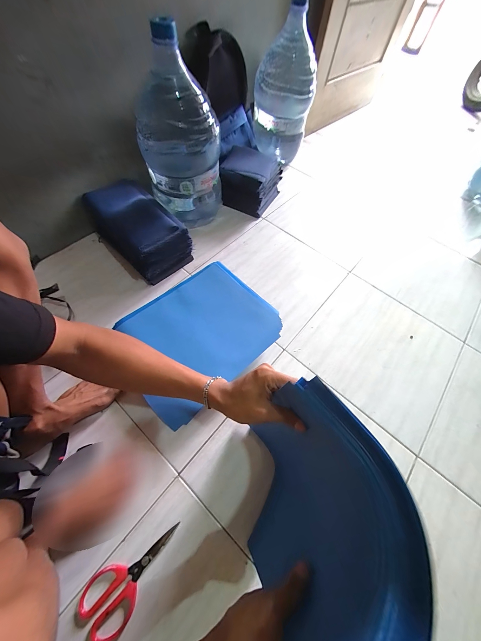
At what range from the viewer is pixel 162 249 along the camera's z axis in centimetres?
66.1

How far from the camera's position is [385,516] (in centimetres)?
18.7

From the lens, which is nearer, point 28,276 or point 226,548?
point 28,276

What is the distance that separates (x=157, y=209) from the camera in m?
0.71

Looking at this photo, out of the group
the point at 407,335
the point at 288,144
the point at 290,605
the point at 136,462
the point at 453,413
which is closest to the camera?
the point at 290,605

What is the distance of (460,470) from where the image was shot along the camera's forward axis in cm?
52.6

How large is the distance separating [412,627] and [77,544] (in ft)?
1.81

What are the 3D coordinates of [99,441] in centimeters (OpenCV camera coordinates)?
(-32.6, 28.1, 52.3)

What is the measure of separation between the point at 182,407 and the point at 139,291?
40.7 centimetres

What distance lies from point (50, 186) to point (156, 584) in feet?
3.26

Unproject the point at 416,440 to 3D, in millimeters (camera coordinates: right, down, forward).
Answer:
(434, 297, 558)

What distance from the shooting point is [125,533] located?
0.45 meters

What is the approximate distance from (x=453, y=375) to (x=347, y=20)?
1404 millimetres

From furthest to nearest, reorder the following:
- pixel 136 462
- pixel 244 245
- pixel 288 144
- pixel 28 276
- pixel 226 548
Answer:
1. pixel 288 144
2. pixel 244 245
3. pixel 136 462
4. pixel 226 548
5. pixel 28 276

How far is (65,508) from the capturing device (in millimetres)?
451

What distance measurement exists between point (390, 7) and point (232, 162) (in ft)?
3.56

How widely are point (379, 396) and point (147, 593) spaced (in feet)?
2.12

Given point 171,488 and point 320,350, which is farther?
point 320,350

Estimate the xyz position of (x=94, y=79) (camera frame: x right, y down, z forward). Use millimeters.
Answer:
(-364, -603, 565)

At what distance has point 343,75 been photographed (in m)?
1.10

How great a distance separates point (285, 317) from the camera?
70.4 cm

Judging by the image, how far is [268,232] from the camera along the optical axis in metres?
0.88

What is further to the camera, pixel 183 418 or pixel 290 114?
pixel 290 114
